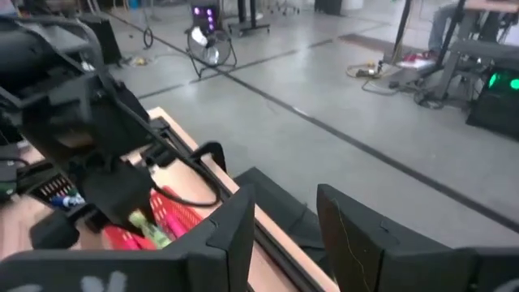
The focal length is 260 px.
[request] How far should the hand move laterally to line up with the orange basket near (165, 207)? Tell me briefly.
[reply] Just about 172 millimetres to the left.
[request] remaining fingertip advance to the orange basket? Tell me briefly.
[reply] 281 millimetres in the pointing direction.
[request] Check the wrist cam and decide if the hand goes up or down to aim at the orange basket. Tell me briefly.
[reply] Direction: down.
